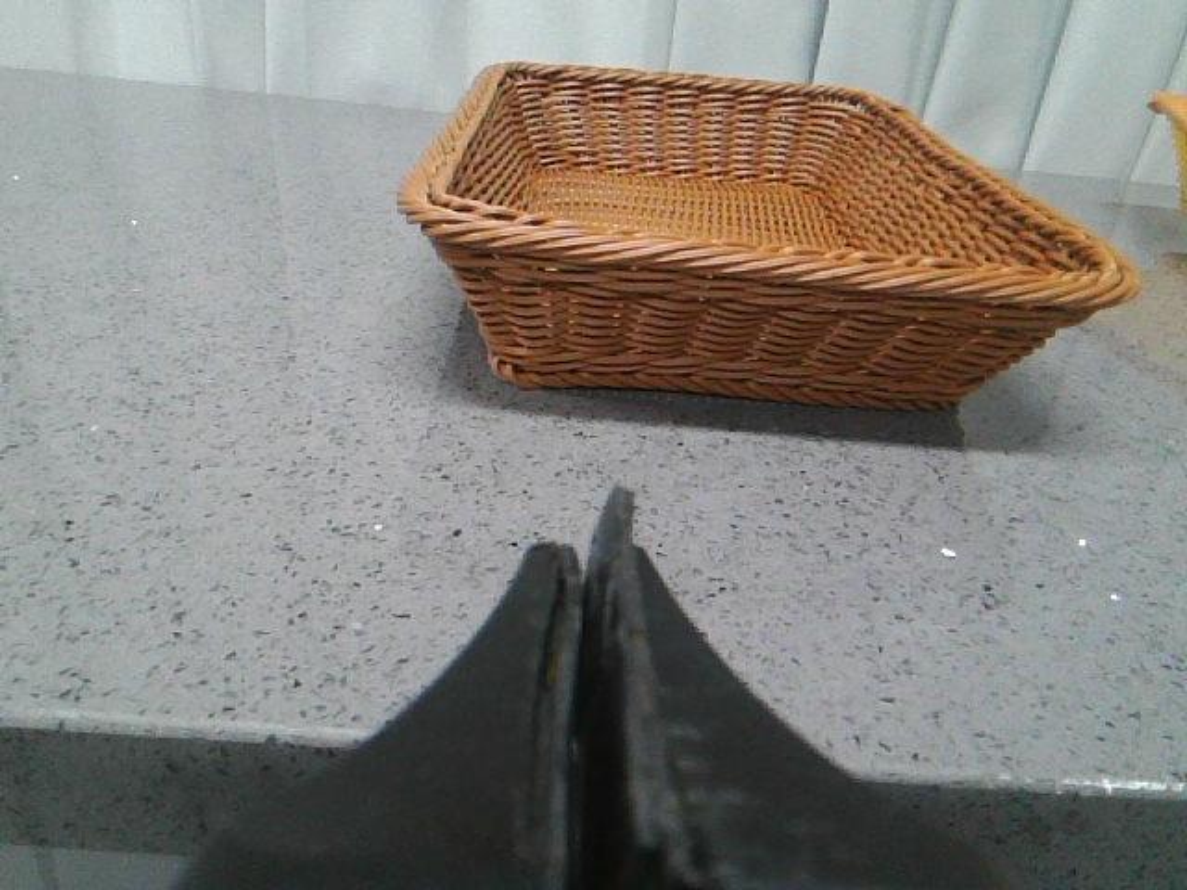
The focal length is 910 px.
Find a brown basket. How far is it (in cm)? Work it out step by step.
Pixel: (707, 282)
Opposite edges: (409, 218), (1123, 259)
Size in the image = √((1123 − 409)² + (259 − 218)²) = 715 px
True size ≈ 23.3 cm
Depth = focal length × true size ÷ size in the image = 910 × 23.3 ÷ 715 = 29.7 cm
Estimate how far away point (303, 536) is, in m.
0.239
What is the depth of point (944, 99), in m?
0.741
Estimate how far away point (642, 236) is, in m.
0.273
